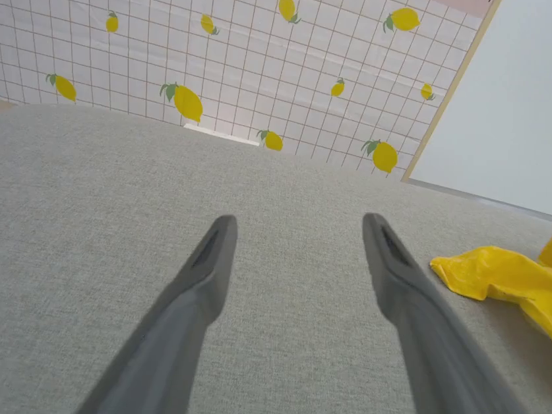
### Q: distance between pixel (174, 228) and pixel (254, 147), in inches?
8.3 inches.

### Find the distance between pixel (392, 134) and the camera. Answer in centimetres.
91.4 centimetres.

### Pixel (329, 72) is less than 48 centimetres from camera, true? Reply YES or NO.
NO.

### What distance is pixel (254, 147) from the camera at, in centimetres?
43.6 centimetres.

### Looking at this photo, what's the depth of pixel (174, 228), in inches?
10.1 inches.

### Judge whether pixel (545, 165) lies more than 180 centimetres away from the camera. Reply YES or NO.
NO.

